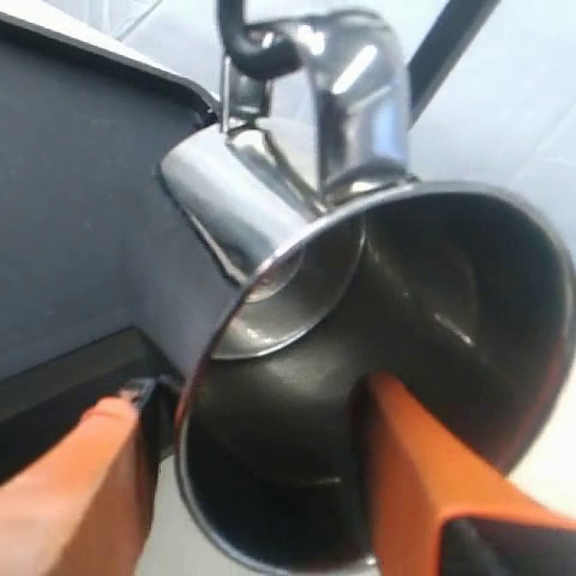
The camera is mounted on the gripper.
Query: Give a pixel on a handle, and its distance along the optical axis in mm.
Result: 359,83, 95 millimetres
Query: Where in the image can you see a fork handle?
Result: I can't answer that: there isn't a fork handle in the photo.
